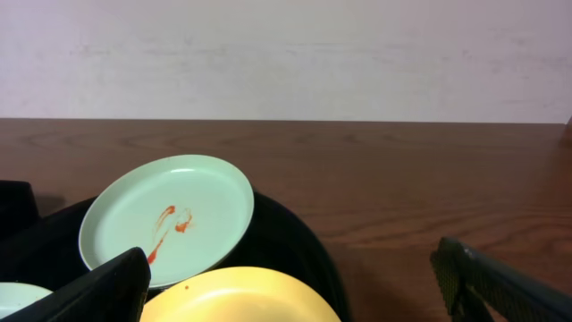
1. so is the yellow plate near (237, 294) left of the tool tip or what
yes
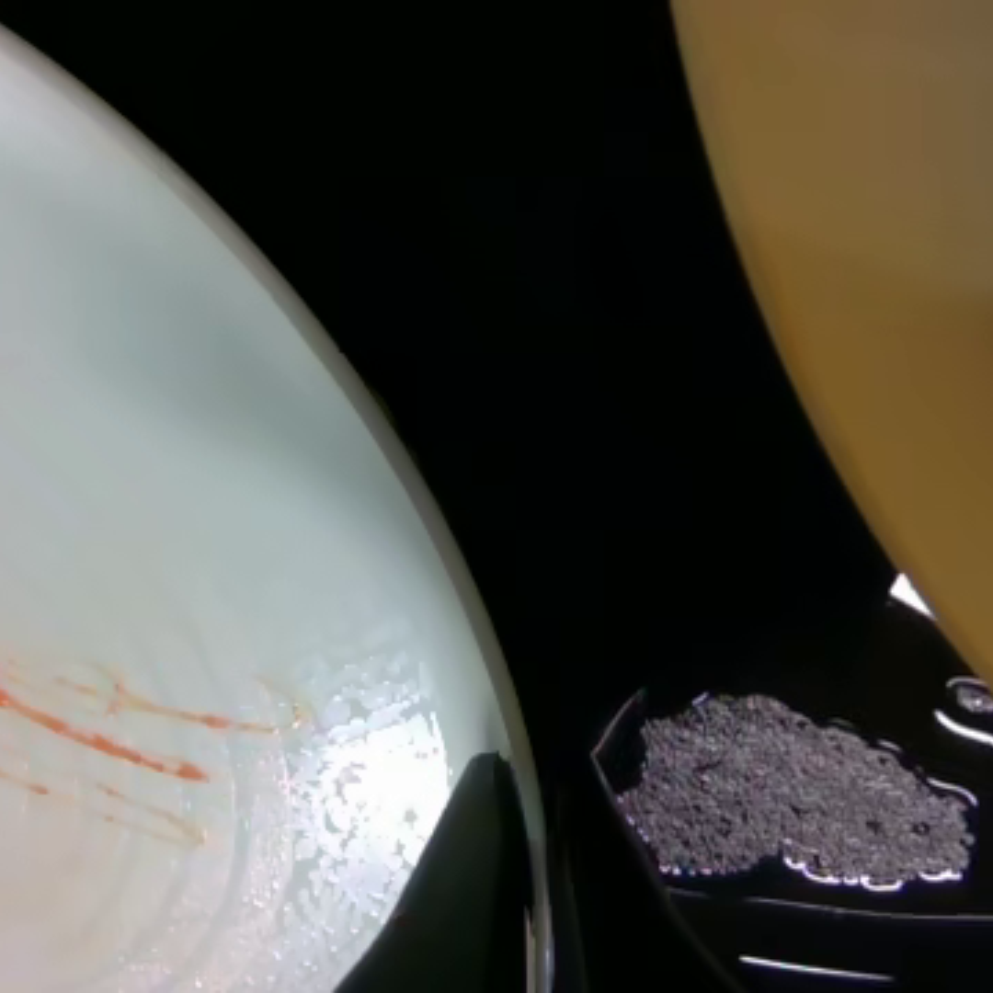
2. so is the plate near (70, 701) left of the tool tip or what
yes
